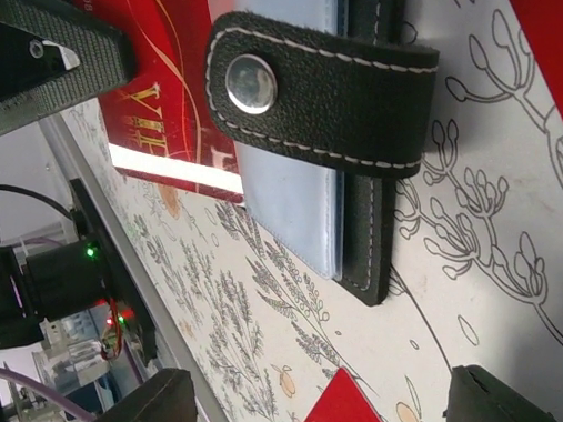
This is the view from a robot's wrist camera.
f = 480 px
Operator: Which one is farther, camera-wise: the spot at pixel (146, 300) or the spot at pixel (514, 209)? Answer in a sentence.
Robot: It's the spot at pixel (146, 300).
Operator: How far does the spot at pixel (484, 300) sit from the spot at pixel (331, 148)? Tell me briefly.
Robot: ~0.044 meters
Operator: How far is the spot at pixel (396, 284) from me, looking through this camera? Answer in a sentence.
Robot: I'd say 0.114 meters.
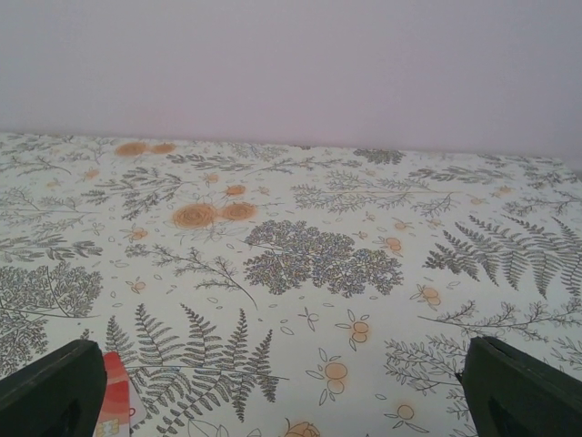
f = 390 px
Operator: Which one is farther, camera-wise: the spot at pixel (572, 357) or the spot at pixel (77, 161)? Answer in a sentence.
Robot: It's the spot at pixel (77, 161).
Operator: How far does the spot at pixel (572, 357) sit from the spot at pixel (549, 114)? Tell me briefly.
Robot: ~0.291 meters
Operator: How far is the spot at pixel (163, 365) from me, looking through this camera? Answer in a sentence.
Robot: I'd say 0.231 meters.
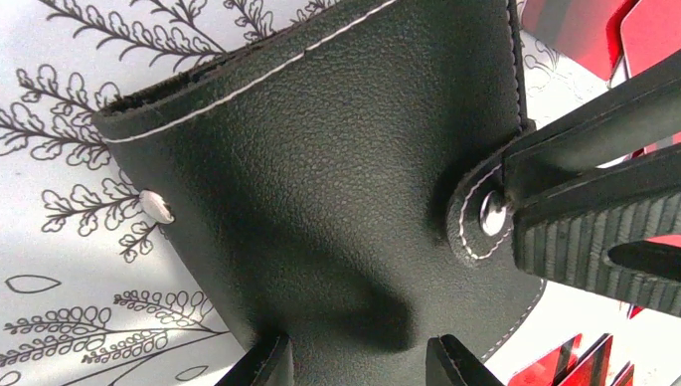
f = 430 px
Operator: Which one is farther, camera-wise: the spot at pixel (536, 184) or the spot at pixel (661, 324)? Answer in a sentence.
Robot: It's the spot at pixel (661, 324).
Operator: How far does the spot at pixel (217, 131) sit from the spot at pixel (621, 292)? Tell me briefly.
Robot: ~0.077 meters
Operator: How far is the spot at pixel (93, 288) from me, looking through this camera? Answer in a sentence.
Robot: I'd say 0.076 meters.
